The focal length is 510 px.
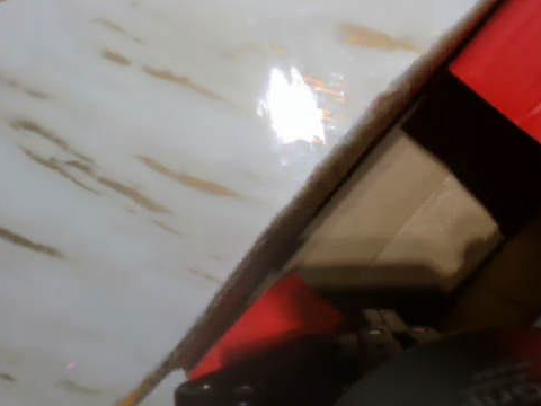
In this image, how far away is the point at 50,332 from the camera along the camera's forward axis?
35.7cm

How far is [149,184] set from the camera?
348 mm

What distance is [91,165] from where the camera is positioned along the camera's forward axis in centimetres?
35.0

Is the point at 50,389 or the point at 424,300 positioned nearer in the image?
the point at 424,300

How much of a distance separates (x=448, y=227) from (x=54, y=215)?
26.4 cm

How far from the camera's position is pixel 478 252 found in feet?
1.096

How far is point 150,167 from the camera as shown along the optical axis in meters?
0.347

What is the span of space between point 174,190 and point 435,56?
0.195 metres

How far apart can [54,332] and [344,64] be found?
267mm

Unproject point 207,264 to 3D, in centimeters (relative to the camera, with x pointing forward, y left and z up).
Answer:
(34.8, 4.2, -4.2)

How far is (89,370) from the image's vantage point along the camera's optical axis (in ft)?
1.172

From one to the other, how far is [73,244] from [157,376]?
106mm

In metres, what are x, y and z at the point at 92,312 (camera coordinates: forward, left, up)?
(0.355, 0.121, -0.075)

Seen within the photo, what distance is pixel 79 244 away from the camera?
0.353 metres

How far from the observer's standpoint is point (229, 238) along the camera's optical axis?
1.137ft

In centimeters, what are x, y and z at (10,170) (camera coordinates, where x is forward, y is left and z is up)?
(35.3, 17.4, 2.2)

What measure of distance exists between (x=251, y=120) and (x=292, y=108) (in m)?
0.028

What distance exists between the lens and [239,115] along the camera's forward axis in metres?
0.342

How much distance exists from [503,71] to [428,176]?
13.2cm
